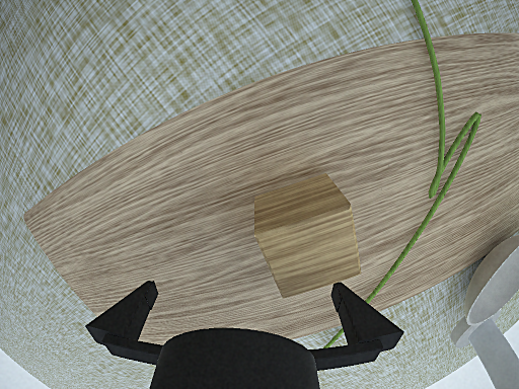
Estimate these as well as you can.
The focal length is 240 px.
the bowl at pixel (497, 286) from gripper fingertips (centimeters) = 31
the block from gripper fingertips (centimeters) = 6
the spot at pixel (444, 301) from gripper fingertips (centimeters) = 23
